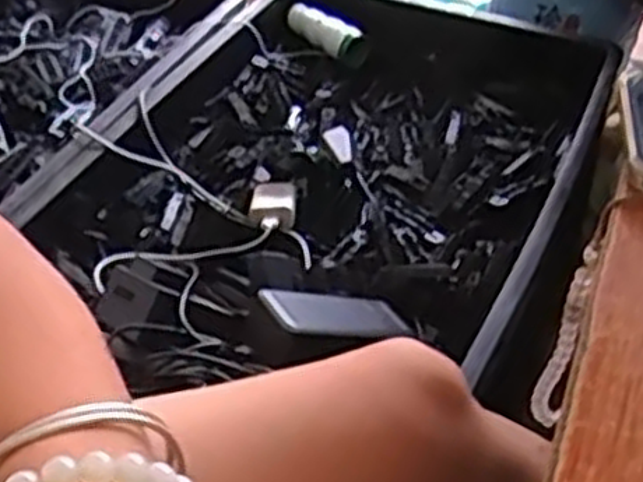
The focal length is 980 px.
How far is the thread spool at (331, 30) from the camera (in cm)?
112.1
